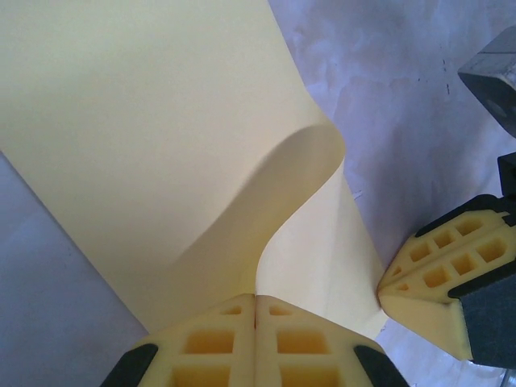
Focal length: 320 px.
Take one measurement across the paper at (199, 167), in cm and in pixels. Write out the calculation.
Physical size ≈ 11.3 cm
Endpoints: (16, 167), (341, 167)
Size in the image = 341 − 16 = 325 px
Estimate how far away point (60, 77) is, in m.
0.08
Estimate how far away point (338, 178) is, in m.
0.14
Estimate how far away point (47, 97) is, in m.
0.08
